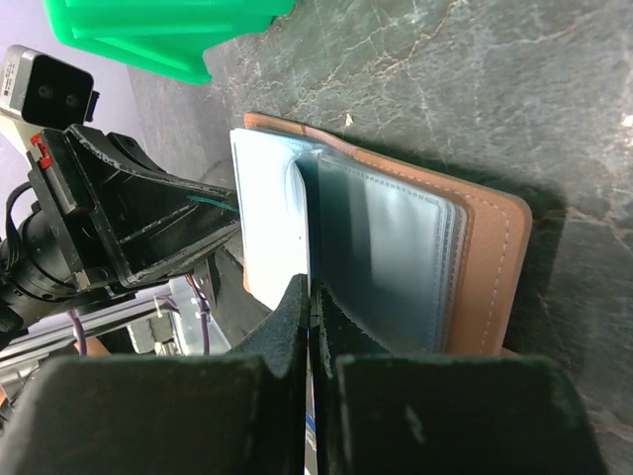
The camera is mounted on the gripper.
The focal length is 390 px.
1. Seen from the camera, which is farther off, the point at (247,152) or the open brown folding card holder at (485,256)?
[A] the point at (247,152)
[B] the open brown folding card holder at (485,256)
A
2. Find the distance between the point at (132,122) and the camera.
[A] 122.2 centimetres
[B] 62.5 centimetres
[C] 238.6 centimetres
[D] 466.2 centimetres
B
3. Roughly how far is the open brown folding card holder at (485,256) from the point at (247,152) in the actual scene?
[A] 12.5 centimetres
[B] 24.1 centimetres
A
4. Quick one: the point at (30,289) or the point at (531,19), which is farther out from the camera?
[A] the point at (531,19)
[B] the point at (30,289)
B
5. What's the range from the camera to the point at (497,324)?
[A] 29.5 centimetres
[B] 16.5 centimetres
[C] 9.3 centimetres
C
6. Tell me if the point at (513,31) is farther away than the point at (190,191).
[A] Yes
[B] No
B
